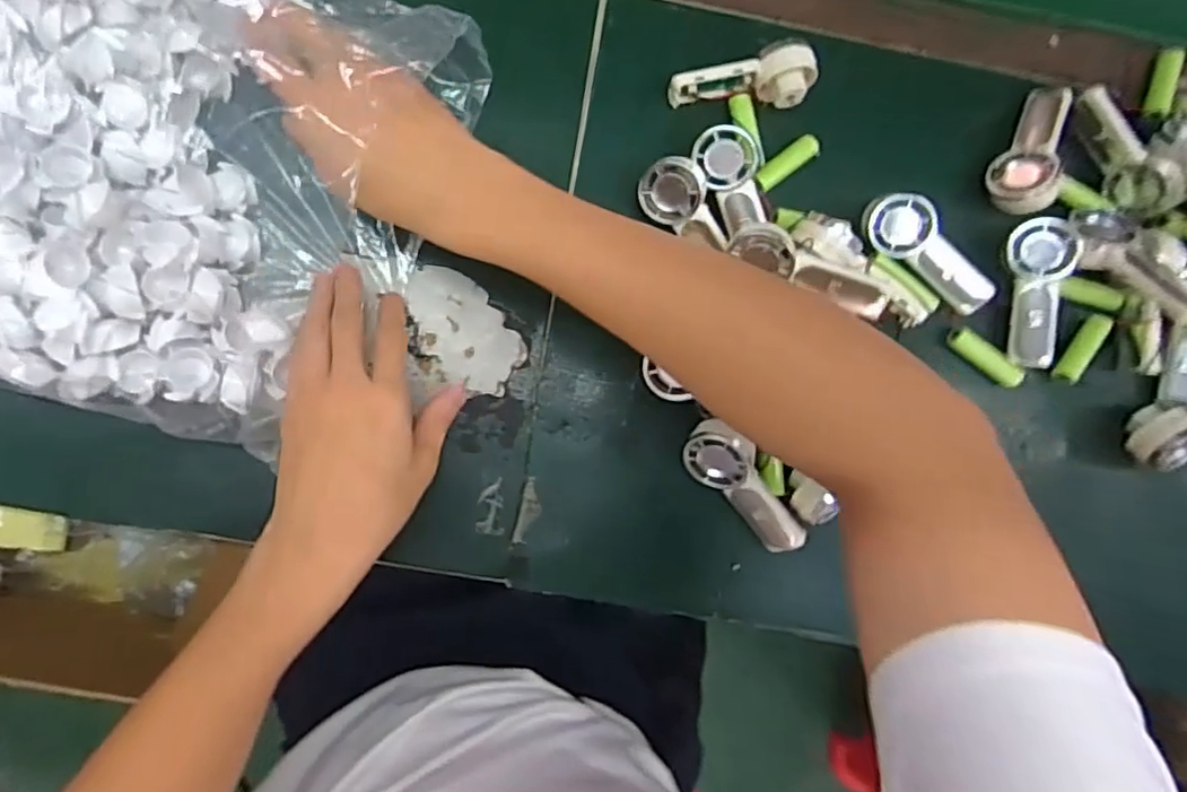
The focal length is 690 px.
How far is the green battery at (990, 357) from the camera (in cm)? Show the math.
Endpoints: (949, 331), (1021, 384)
Actual span ~ 6.0 cm
Apparent span = sqrt((1021 - 949)**2 + (384 - 331)**2) = 89 px
Distance = focal length * actual span / apparent span = 690 * 6.0 / 89 = 46.5 cm
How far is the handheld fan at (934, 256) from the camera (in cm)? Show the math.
Endpoints: (880, 196), (971, 315)
Actual span ~ 9.7 cm
Apparent span = sqrt((971 - 880)**2 + (315 - 196)**2) = 150 px
Distance = focal length * actual span / apparent span = 690 * 9.7 / 150 = 44.6 cm
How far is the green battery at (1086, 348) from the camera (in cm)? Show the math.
Endpoints: (1104, 315), (1062, 381)
Actual span ~ 5.3 cm
Apparent span = sqrt((1104 - 1062)**2 + (381 - 315)**2) = 78 px
Distance = focal length * actual span / apparent span = 690 * 5.3 / 78 = 46.9 cm
